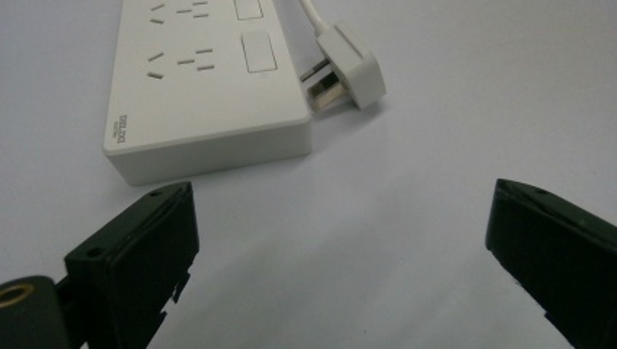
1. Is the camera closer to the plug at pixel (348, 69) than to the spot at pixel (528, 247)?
no
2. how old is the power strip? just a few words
can't tell from the photo
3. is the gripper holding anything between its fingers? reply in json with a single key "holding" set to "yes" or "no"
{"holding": "no"}
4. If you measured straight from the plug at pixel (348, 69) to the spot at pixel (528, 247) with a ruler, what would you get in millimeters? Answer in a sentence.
That's roughly 102 mm.
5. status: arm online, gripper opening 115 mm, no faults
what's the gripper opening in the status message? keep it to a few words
115 mm
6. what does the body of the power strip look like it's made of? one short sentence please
it looks like it's made of hard plastic.
